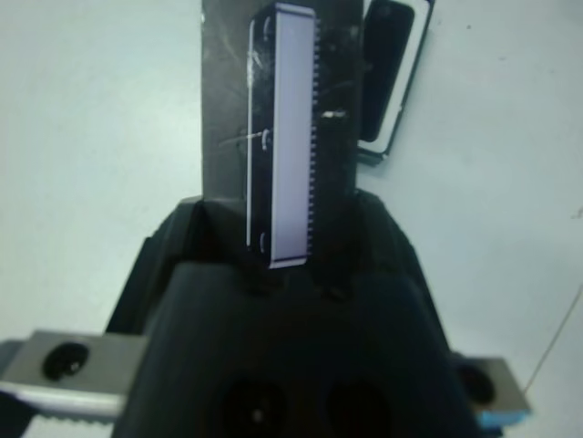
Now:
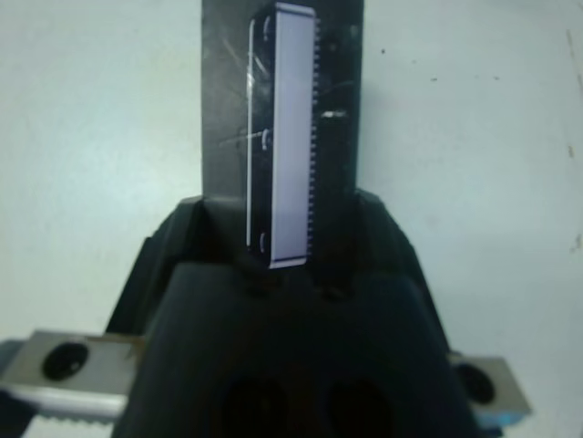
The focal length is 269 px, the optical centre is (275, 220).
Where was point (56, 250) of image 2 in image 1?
[193, 108]
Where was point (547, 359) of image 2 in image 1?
[527, 296]
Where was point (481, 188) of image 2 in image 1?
[514, 151]
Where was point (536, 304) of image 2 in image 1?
[531, 251]
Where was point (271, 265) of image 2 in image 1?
moved
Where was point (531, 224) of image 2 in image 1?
[546, 190]
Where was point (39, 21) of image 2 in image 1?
out of view
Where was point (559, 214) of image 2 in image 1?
[572, 191]
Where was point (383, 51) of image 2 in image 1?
[468, 29]
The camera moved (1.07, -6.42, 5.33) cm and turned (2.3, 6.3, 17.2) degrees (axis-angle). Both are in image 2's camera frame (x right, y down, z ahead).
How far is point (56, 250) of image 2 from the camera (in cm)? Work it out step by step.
Match in image 1: (193, 108)
Lens distortion: small
Corrected for the turn = (193, 108) rotated by (-2.3, -6.3, -17.2) degrees = (132, 150)
Disparity in y = 150 - 250 = -100 px
Pixels from centre = 150 - 220 = -70 px
Depth = (focal length * move down - pixels from centre * move ahead) / disparity = (269 * (-6.42) - (-70) * 5.33) / (-100) = (-1726.98 - (-373.1)) / (-100) = -1353.88 / (-100) = 13.5 cm
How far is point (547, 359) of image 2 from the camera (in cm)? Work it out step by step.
Match in image 1: (527, 296)
Lens distortion: too large to triangulate
Depth by eye ≈ 13.6 cm
